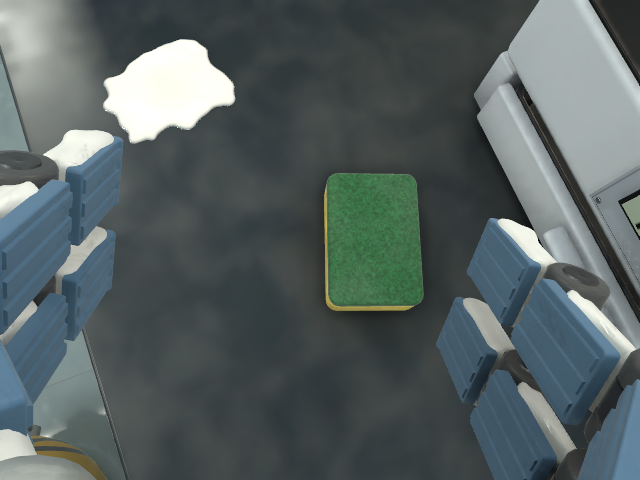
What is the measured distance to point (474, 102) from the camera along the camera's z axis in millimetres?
431

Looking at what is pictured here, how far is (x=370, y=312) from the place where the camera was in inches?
15.03

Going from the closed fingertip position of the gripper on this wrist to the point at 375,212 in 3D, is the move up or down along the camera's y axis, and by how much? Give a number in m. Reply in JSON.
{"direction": "up", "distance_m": 0.027}

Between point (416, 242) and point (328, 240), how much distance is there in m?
0.061

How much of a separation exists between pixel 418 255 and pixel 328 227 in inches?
2.56

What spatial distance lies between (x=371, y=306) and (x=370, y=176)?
92 millimetres

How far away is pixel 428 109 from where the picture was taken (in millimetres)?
426

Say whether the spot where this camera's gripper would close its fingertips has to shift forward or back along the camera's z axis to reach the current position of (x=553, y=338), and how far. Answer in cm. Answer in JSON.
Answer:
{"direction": "back", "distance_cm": 3.4}

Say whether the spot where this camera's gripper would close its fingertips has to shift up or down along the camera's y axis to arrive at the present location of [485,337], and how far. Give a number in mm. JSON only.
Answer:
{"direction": "down", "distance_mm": 20}

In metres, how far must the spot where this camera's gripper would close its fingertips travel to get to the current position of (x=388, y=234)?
0.222

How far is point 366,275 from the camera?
0.356m

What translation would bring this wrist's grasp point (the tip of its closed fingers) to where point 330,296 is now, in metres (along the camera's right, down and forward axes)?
(0.013, 0.031, 0.202)

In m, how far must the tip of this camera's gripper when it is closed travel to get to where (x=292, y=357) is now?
0.235

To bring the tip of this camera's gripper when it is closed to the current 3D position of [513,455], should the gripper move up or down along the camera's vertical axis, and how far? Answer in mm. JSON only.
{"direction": "down", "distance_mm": 42}

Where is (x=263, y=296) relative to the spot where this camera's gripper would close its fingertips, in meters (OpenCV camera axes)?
(-0.035, 0.034, 0.231)

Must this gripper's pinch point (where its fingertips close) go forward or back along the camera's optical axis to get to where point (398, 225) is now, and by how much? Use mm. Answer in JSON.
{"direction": "forward", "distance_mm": 218}

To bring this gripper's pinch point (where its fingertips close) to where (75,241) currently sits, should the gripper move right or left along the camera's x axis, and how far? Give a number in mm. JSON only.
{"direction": "left", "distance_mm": 50}

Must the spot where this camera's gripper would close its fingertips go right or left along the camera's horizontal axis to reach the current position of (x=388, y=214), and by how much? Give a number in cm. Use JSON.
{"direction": "right", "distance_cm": 5.5}

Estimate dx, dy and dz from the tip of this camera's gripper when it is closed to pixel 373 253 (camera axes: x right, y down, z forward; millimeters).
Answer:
(43, 2, 211)

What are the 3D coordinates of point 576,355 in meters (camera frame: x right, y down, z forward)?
(0.052, 0.023, 0.105)
